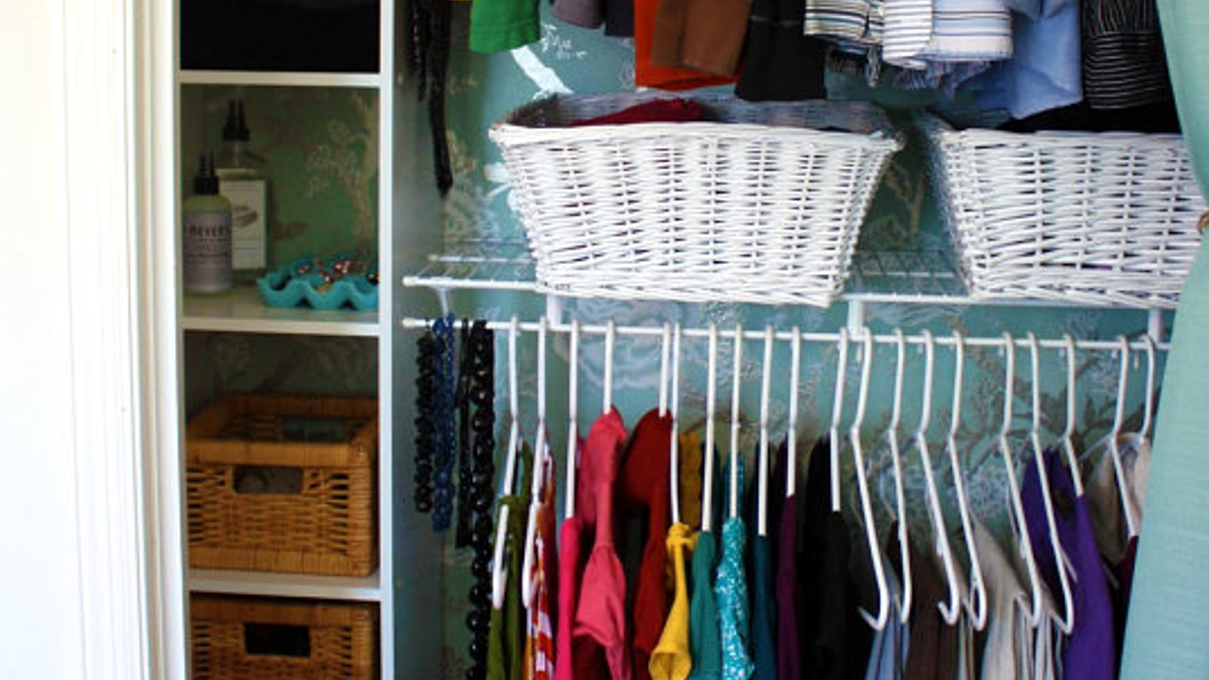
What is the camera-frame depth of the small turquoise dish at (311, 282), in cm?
178.1
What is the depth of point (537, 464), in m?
1.724
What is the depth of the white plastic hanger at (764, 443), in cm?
166.1
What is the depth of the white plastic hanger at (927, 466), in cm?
163.6
